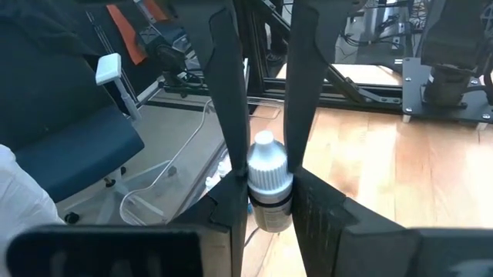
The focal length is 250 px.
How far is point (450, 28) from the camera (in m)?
0.353
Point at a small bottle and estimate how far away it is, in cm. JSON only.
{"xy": [269, 176], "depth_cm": 8.6}
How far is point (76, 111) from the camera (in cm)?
121.7
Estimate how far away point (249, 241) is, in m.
0.343
